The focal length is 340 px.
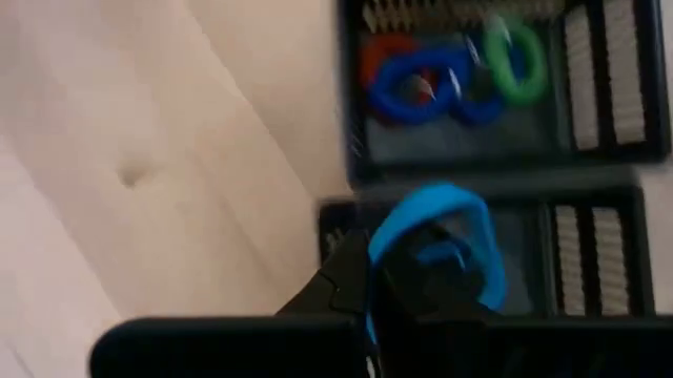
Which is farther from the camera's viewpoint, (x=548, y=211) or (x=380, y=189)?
(x=548, y=211)

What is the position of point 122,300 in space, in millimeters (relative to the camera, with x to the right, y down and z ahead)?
(-134, 72, 214)

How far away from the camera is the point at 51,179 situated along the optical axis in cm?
21.5

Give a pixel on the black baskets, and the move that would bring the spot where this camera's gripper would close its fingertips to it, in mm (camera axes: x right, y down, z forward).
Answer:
[494, 172], offset (69, -26, 61)

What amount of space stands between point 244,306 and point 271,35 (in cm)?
17.2

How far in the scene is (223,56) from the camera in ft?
0.708

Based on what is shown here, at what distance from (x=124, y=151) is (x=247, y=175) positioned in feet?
0.262

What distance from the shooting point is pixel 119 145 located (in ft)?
0.705

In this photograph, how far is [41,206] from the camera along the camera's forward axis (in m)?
0.214

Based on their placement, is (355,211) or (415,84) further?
(415,84)

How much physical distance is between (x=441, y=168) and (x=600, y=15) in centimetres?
12.0

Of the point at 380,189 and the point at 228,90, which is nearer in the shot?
the point at 380,189

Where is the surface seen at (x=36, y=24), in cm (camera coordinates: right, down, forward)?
(-19.0, -10.3, 21.6)

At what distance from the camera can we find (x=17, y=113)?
21.5 cm

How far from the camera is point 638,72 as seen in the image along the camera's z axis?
0.556 feet

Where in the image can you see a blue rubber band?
[436,236]

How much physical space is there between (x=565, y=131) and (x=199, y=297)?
9.89 inches

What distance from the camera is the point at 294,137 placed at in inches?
8.47

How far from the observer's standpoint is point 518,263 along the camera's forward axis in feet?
0.695
